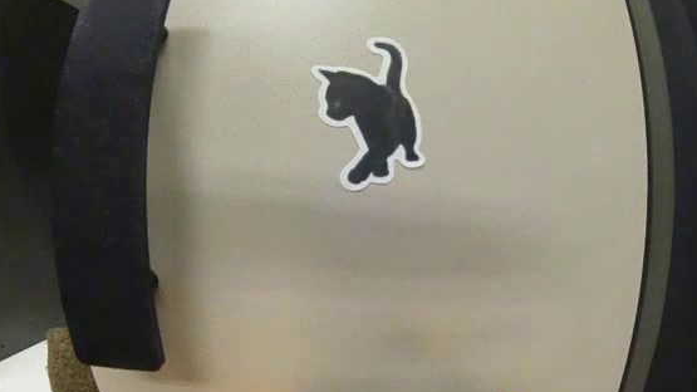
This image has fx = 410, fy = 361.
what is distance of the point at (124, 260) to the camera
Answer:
105 mm
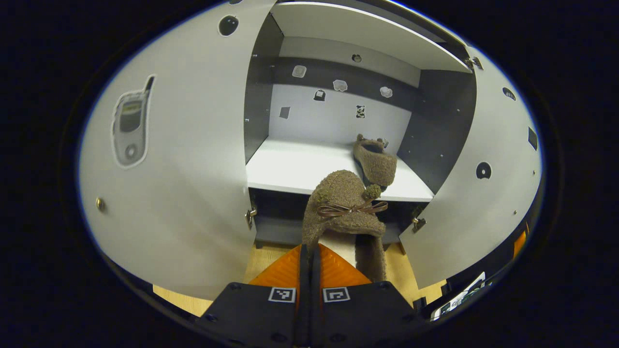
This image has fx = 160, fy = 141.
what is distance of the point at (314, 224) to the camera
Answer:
161 mm
